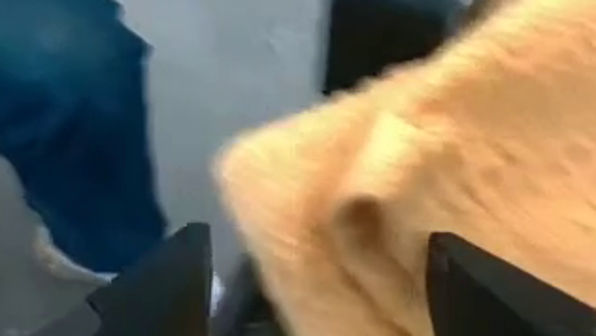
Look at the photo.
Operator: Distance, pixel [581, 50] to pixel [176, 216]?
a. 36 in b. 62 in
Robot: a
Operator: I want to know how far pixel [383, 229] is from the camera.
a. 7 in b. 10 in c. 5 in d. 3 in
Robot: c
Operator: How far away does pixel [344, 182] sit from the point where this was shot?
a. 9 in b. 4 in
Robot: b
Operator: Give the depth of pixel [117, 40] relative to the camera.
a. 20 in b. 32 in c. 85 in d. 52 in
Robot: a
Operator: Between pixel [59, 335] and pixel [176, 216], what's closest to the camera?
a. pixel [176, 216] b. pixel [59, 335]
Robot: b
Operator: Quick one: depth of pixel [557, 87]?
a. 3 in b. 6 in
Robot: b
